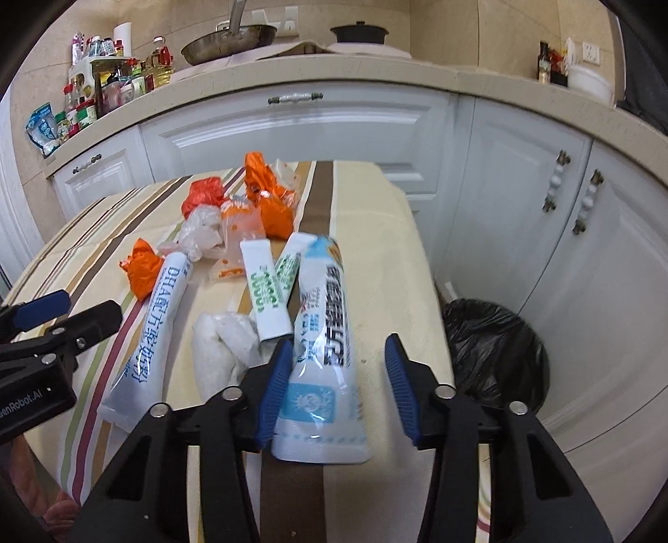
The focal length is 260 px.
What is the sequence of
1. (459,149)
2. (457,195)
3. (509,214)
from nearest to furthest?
(509,214) < (459,149) < (457,195)

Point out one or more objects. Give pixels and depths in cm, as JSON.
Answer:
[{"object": "black bag", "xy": [496, 351], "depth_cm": 45.5}, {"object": "blue-and-white sachet", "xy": [321, 346], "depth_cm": 11.9}]

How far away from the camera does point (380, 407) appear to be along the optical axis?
12.0cm

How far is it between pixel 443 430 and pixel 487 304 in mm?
488

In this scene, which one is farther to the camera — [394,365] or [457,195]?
[457,195]

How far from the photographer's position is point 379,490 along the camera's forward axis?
0.286ft

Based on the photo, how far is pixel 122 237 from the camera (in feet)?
0.871

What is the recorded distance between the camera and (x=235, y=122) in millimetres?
472

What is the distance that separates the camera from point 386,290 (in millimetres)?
181

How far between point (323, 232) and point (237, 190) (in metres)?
0.187

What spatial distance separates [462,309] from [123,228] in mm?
628

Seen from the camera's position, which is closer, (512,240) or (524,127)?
(524,127)

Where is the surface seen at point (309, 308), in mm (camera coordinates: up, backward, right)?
(-15, -134, -15)

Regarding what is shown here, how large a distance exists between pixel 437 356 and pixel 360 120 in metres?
0.574

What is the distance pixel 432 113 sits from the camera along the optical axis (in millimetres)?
526

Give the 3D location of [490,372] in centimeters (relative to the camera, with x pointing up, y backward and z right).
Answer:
(-19.7, -45.4, 32.9)

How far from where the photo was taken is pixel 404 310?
0.168 m

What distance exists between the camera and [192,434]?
0.199 ft
